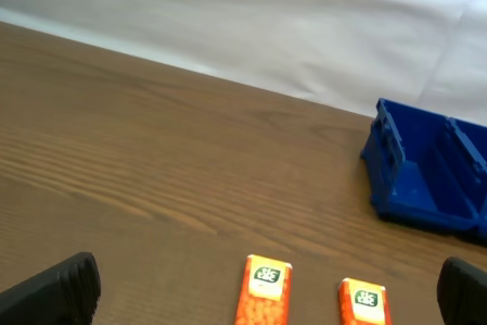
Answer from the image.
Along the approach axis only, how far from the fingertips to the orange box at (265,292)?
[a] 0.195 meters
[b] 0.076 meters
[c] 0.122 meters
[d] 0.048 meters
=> c
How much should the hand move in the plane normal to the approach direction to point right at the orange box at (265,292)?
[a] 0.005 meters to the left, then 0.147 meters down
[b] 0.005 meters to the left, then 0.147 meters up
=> a
